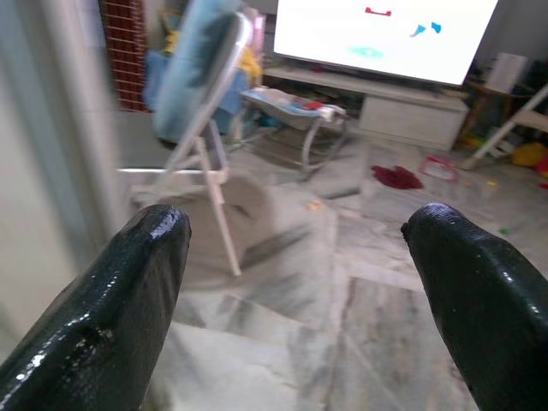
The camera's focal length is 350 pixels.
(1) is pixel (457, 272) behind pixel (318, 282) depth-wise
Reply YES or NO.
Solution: NO.
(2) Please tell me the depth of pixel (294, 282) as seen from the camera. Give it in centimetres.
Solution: Around 112.7 centimeters.
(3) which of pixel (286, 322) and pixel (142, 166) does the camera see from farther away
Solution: Pixel (286, 322).
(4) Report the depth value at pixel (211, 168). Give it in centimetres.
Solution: Around 90.2 centimeters.
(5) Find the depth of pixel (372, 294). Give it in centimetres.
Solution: Around 112.2 centimeters.
